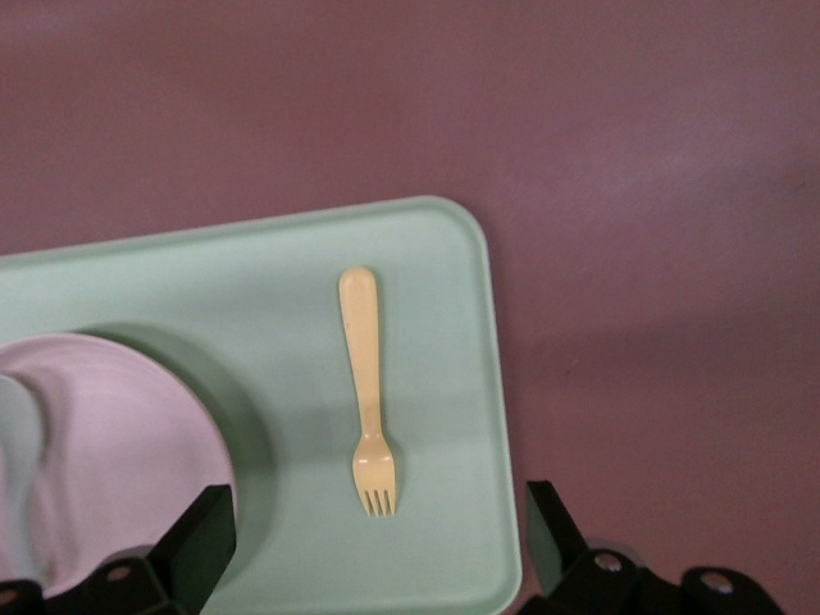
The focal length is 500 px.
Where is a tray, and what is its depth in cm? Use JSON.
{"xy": [232, 304], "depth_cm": 30.2}
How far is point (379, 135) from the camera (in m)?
0.283
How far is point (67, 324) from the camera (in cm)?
31.3
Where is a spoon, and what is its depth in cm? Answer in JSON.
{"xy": [21, 422], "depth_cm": 30.3}
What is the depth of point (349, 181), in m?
0.288
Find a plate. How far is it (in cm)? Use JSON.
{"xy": [135, 447], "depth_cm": 31.7}
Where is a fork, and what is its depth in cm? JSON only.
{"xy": [374, 468], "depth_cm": 30.3}
